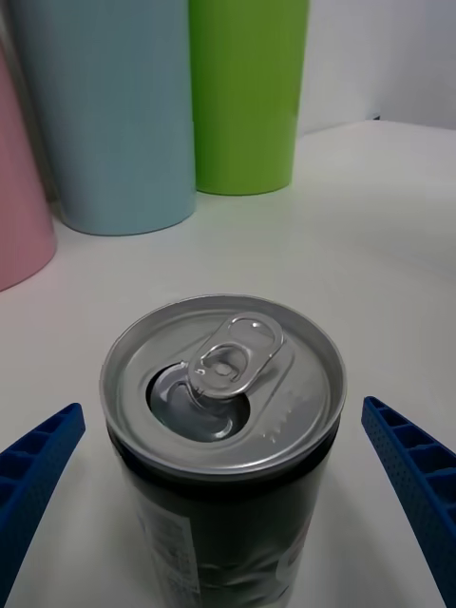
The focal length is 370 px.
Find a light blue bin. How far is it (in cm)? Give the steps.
Position in the image: (113, 102)
Edge pixels: (40, 118), (191, 112)
Apparent size = √((191 - 40)² + (118 - 112)²) = 151 px
Real size ≈ 13.4 cm
Depth = focal length · real size / apparent size = 370 · 13.4 / 151 = 32.8 cm
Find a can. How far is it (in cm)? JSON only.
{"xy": [223, 440], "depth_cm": 7.0}
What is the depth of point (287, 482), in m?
0.068
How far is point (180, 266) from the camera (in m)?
0.322
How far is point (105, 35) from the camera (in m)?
0.274
